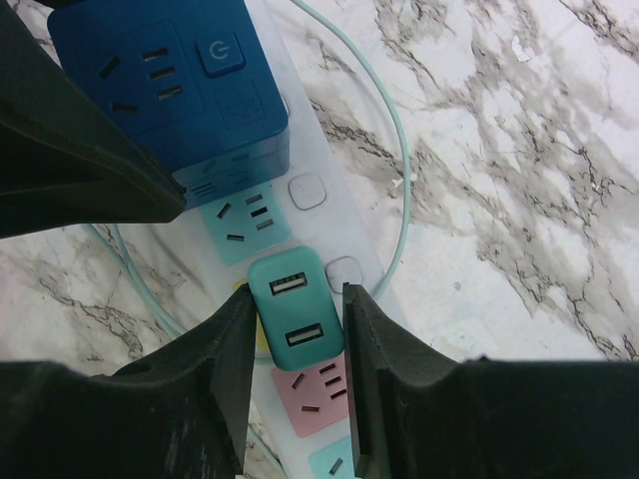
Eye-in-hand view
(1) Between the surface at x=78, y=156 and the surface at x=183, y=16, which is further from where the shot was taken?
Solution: The surface at x=183, y=16
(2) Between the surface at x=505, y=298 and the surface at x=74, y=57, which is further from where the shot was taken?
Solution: The surface at x=505, y=298
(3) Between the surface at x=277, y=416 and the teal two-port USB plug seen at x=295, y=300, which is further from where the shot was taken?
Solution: The surface at x=277, y=416
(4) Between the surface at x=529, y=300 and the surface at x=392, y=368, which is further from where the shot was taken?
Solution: The surface at x=529, y=300
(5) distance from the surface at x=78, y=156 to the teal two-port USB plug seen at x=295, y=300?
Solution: About 7.6 cm
